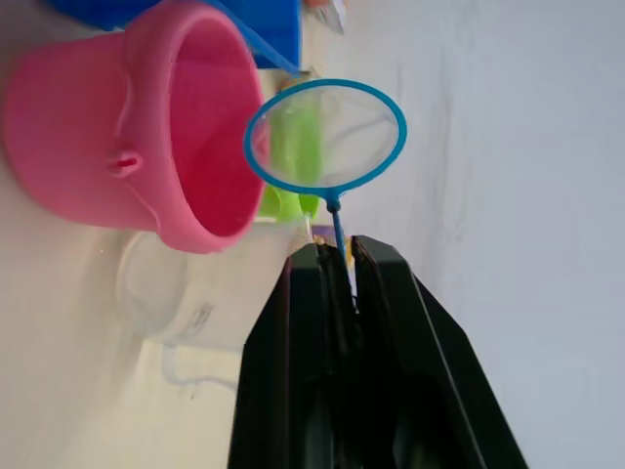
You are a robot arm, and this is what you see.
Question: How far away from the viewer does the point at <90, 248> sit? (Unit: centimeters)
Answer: ~20.2 centimeters

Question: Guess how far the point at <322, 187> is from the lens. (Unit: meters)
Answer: ~0.167 meters

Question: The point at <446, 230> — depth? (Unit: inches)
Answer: ~26.8 inches

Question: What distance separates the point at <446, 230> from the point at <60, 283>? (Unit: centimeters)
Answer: ~61.4 centimeters

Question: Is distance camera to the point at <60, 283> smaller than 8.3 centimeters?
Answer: No

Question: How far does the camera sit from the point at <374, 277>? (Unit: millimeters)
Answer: ~71 millimeters

